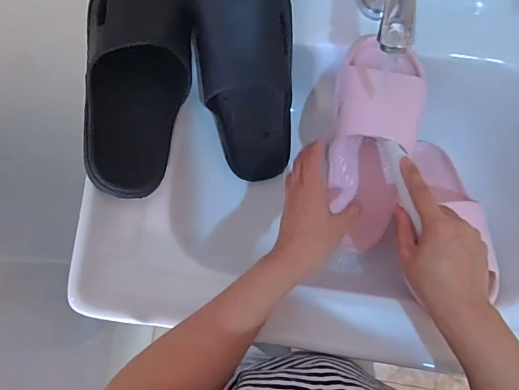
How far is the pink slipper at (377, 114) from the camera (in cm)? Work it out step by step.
Edges: (387, 52), (345, 246)
Actual span across the view ≈ 24.0 cm
Span in the image = √((387 − 345)² + (246 − 52)²) = 198 px
Focal length ≈ 410 px
Distance = focal length × actual span / span in the image = 410 × 24.0 / 198 = 49.7 cm
